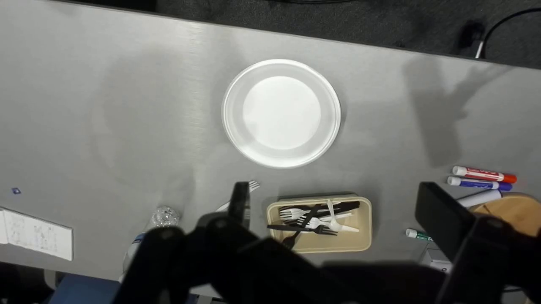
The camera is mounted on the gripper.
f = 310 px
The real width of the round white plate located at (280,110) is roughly 227 millimeters.
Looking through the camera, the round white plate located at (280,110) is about 606 millimeters away.
